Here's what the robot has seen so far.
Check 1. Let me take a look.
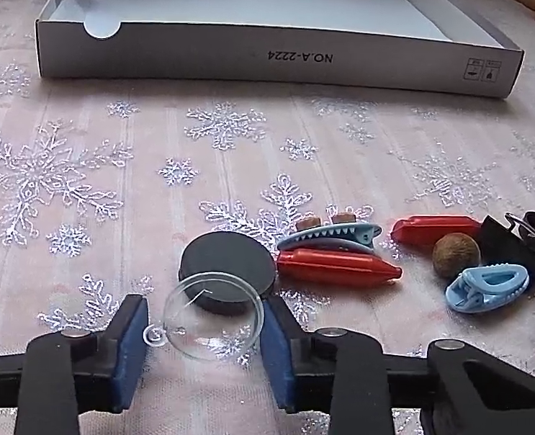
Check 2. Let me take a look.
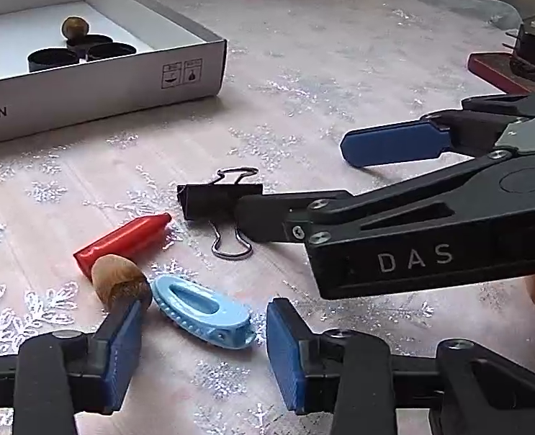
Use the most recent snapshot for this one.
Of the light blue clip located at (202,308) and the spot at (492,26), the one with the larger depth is the spot at (492,26).
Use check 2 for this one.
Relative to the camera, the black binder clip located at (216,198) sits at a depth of 21.8 centimeters.
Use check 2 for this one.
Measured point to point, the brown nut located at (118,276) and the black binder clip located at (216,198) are 6.1 centimeters apart.
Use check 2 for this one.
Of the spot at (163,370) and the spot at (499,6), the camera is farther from the spot at (499,6).
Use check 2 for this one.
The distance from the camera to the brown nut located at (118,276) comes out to 17.1 centimeters.
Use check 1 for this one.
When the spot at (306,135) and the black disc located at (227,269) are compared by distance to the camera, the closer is the black disc located at (227,269).
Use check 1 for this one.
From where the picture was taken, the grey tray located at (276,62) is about 29.1 centimeters away.
